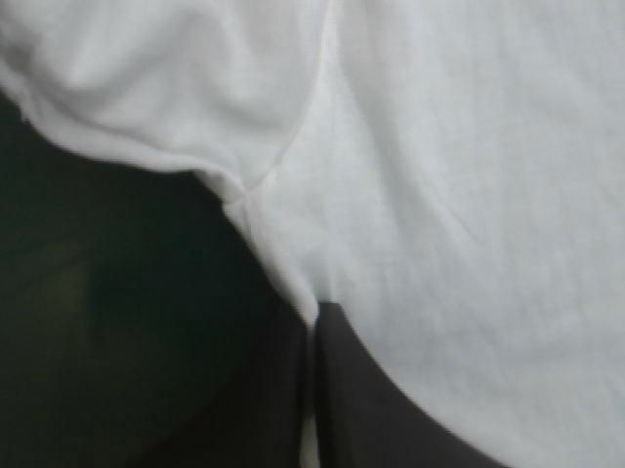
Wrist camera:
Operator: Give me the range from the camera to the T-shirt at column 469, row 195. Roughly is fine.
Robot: Somewhere near 12 centimetres.
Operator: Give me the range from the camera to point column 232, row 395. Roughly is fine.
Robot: Somewhere near 8 centimetres.
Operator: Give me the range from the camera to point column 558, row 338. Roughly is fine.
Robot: Somewhere near 12 centimetres.
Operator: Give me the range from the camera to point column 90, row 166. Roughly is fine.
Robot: Somewhere near 11 centimetres.
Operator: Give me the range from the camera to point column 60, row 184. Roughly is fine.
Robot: Somewhere near 10 centimetres.
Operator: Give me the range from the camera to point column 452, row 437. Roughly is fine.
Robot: Somewhere near 7 centimetres.
